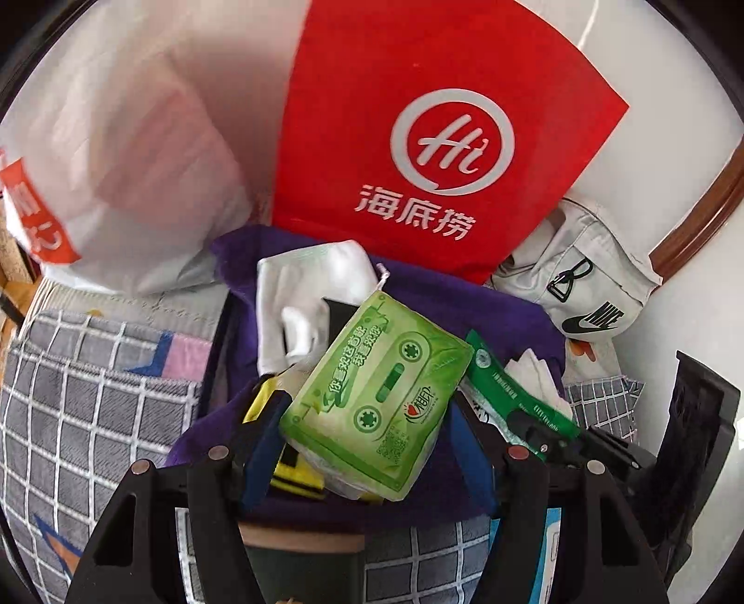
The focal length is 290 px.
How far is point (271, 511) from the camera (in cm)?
12.8
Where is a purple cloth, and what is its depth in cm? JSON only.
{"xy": [512, 325], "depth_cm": 28.8}
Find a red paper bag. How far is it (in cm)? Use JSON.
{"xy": [437, 128], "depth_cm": 14.7}
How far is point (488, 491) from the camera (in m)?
0.065
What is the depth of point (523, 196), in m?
0.188
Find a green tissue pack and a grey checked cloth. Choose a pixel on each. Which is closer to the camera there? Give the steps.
Green tissue pack: at (365, 416), depth ≈ 10.1 cm
Grey checked cloth: at (600, 403), depth ≈ 32.3 cm
Comparison: 10.1 < 32.3
Closer: green tissue pack
